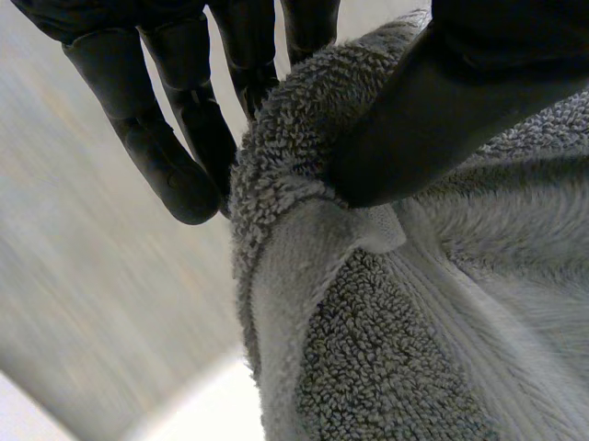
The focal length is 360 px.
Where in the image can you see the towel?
[386,349]

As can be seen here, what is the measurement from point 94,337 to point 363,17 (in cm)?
63.4

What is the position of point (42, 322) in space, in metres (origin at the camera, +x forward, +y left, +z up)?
(0.485, 0.343, -0.135)

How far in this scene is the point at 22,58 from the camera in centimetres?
44.8

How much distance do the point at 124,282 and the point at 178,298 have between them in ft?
0.253

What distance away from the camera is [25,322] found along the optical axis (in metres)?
0.479

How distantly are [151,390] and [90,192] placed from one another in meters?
0.303

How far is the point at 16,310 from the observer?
475 mm

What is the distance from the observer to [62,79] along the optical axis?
462mm

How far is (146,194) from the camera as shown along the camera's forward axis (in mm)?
507

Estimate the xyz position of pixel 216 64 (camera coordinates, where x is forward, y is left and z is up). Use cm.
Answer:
(51.4, 11.2, 22.7)

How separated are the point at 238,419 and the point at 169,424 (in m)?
0.152

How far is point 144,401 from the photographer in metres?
0.534

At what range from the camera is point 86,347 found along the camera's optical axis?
0.504 m

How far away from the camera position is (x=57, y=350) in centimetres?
49.4
